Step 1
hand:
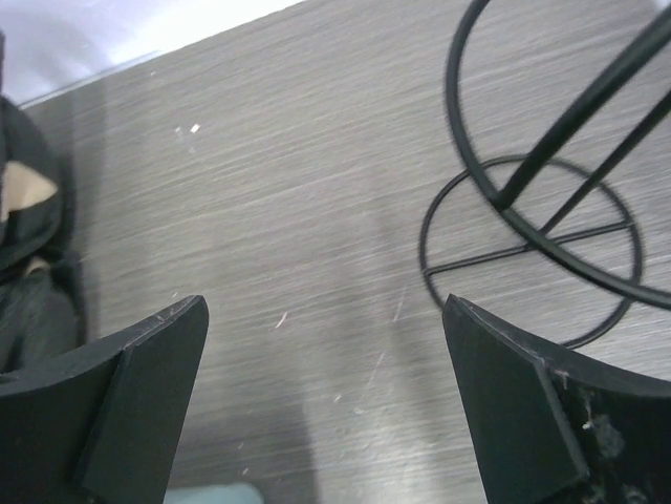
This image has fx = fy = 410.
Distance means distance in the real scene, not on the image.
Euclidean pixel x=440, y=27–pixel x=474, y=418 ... 34.4 cm
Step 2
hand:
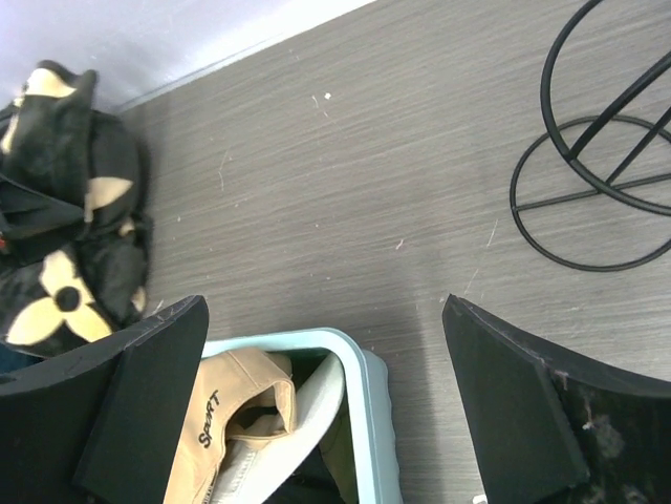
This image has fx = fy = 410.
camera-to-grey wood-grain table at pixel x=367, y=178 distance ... 46.2 cm
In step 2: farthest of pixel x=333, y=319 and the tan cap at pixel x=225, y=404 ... Pixel x=333, y=319
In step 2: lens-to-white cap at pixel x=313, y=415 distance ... 28.9 cm
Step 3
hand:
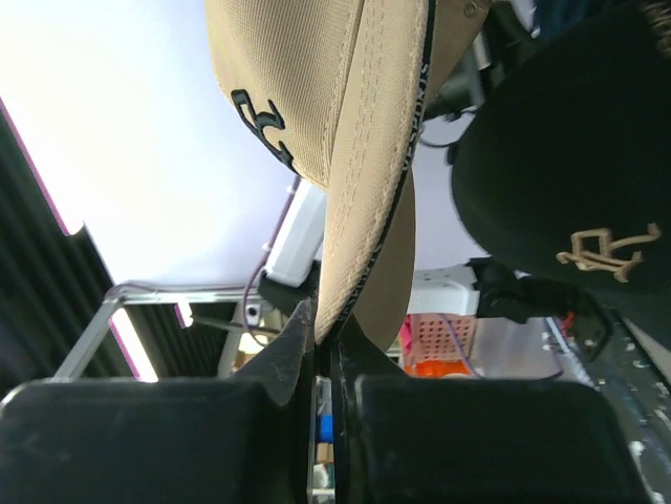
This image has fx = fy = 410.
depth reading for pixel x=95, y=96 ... 73.9 cm
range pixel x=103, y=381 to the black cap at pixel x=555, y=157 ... 25.3 cm
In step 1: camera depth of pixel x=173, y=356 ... 11.9 cm
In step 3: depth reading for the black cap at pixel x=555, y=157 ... 23.0 cm
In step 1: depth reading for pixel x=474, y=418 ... 12.0 cm
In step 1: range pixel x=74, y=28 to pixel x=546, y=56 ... 45.1 cm
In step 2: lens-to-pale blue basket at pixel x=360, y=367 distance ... 28.2 cm
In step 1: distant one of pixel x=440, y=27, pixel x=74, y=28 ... Pixel x=74, y=28
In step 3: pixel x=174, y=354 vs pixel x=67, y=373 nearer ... Pixel x=67, y=373
